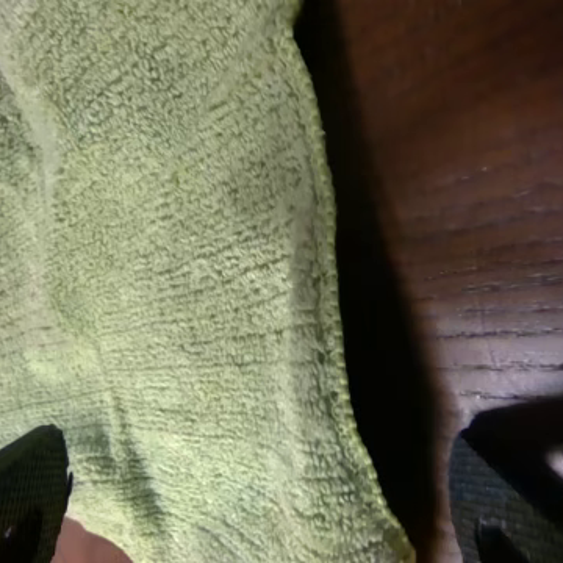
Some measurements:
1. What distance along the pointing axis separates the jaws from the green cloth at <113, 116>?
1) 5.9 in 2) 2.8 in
2
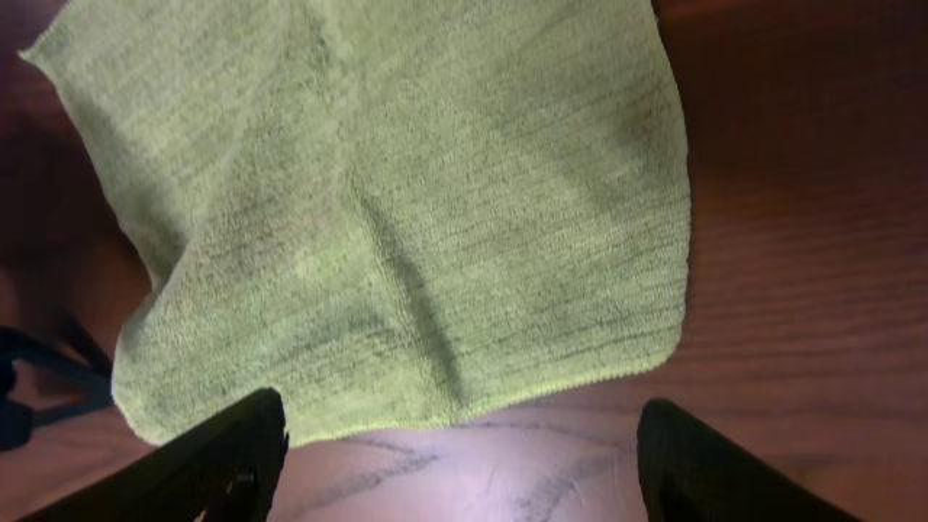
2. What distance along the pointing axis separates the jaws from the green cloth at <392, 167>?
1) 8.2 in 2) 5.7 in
2
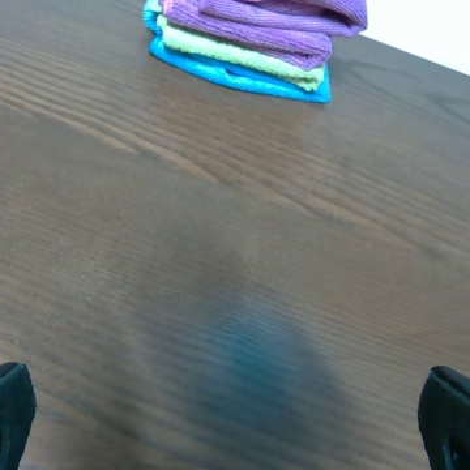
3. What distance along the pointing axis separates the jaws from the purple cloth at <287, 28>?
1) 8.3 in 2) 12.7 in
2
